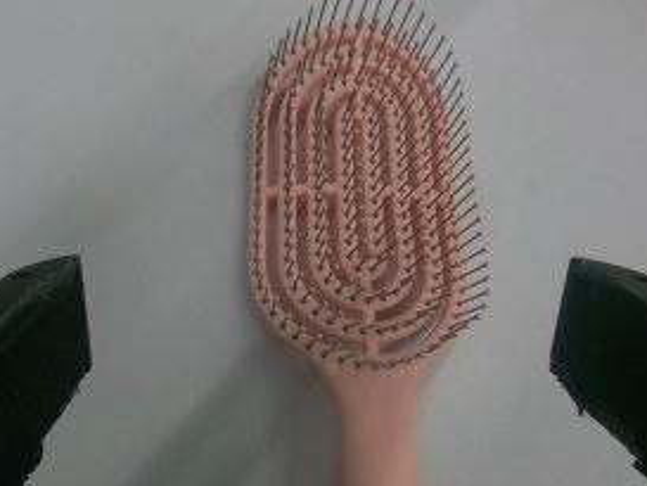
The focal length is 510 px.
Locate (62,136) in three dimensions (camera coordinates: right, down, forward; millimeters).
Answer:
(-94, -38, 176)

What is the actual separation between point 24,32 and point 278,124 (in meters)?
0.108

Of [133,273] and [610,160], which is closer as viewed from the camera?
[133,273]

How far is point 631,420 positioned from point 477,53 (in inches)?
6.68

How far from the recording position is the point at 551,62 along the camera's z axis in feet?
0.713

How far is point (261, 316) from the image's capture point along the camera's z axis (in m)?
0.167

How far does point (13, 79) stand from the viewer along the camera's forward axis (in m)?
0.180

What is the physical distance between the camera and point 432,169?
0.602 ft

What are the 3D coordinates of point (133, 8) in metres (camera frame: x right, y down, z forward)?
(-0.075, -0.093, 0.197)

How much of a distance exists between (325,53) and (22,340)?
0.145 m

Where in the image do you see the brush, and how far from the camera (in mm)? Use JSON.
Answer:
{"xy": [361, 233], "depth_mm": 166}

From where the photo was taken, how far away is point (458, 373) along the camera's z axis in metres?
0.171

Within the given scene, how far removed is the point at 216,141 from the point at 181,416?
0.095 metres

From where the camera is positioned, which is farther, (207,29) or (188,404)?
(207,29)

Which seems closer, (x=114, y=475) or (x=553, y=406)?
(x=114, y=475)

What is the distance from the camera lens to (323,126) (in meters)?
0.176

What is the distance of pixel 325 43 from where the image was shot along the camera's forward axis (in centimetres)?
18.3

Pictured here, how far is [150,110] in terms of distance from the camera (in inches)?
7.24
